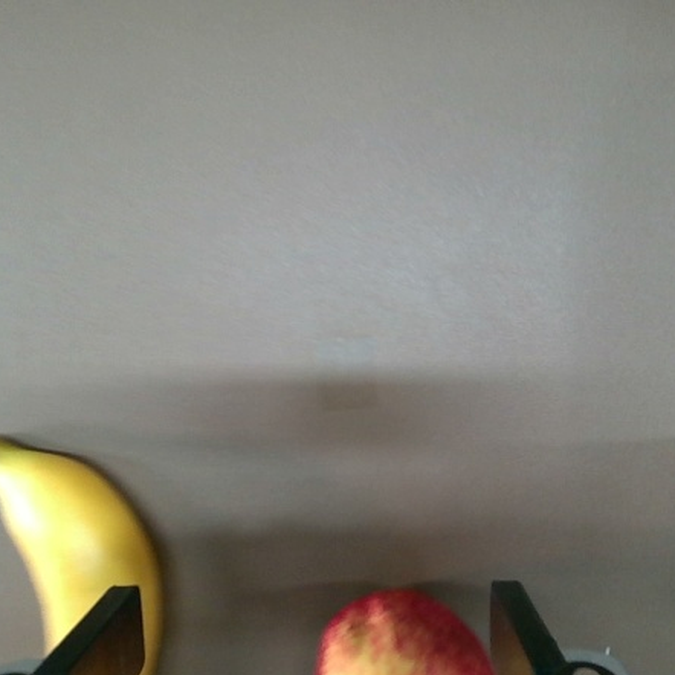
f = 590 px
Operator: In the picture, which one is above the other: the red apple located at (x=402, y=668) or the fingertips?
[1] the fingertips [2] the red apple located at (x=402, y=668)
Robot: [1]
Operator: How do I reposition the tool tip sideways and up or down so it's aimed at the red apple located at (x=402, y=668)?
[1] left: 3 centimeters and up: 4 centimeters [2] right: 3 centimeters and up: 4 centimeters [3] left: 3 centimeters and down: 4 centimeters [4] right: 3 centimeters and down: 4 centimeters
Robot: [4]
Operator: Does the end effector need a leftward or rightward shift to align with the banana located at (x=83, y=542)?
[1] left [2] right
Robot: [1]
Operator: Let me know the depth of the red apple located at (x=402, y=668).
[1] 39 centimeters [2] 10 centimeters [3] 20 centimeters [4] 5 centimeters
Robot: [3]
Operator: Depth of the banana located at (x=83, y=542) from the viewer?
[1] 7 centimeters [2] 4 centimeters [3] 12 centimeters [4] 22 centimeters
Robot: [4]
